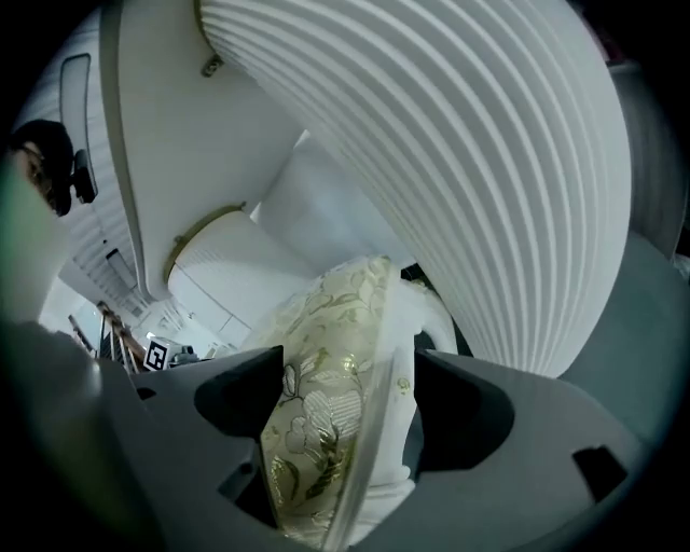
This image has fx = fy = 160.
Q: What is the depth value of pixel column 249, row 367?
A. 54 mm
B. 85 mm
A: A
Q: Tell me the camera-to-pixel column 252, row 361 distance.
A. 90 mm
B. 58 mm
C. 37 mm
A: B
